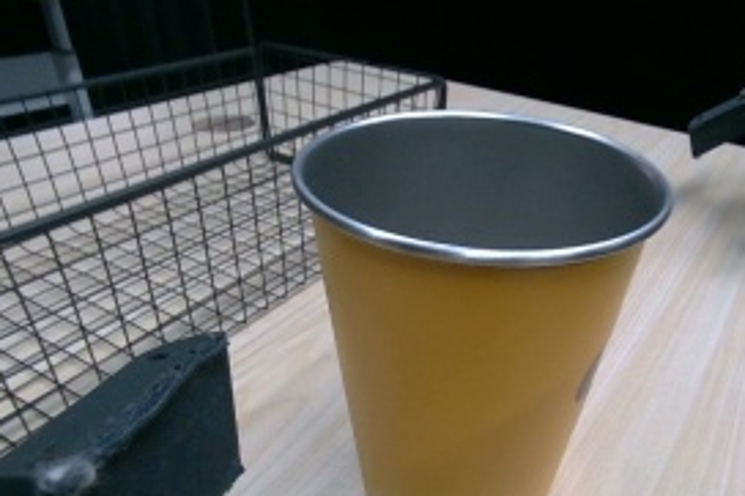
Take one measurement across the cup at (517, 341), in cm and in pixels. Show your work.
Physical size ≈ 10.9 cm
Edge pixels: (465, 113), (550, 484)
Size in pixels = √((550 - 465)² + (484 - 113)²) = 381 px
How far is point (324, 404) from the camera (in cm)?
23.2
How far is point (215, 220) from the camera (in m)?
0.351
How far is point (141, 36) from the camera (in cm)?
214.6
